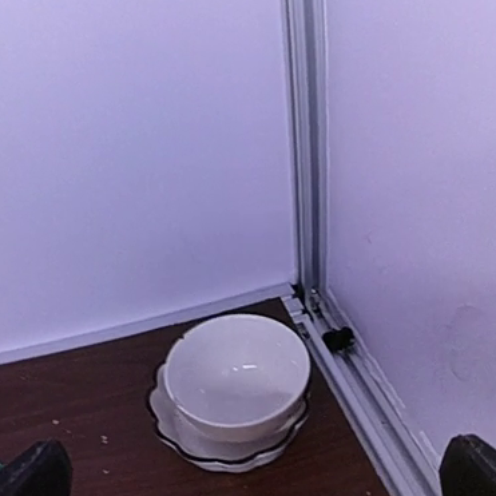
the white bowl @ column 235, row 373_width: 11.4 centimeters.
Euclidean the white bowl @ column 235, row 373–the scalloped white dish @ column 214, row 456: 8.8 centimeters.
